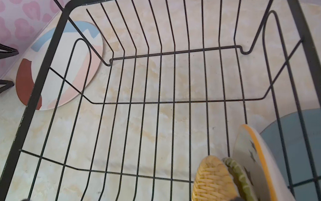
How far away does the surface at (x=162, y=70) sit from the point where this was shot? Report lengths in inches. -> It's 16 inches away.
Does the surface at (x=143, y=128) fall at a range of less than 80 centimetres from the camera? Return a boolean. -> true
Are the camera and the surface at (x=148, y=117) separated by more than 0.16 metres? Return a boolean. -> true
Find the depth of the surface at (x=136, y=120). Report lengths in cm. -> It's 38 centimetres away.
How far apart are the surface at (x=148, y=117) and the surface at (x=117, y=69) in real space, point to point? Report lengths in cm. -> 13 centimetres or so.
